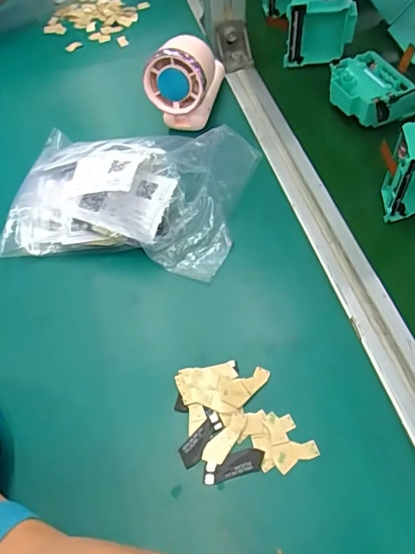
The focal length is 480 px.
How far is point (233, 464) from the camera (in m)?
0.30
